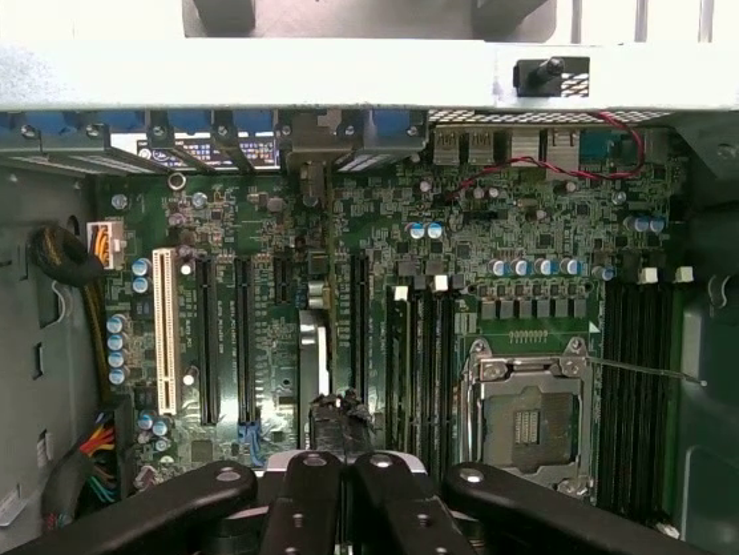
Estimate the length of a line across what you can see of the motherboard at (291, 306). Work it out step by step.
Real size ~ 27.5 cm
Endpoints: (105, 301), (604, 315)
Size in pixels = sqrt((604 - 105)**2 + (315 - 301)**2) = 499 px
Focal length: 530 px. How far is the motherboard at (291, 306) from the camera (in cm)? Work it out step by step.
Distance from the camera = focal length * real size / size in pixels = 530 * 27.5 / 499 = 29.2 cm
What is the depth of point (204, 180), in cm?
27.5
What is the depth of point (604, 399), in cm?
29.4
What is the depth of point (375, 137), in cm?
16.9
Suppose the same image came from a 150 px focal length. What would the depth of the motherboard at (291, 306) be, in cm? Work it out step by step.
Distance from the camera = focal length * real size / size in pixels = 150 * 27.5 / 499 = 8.3 cm
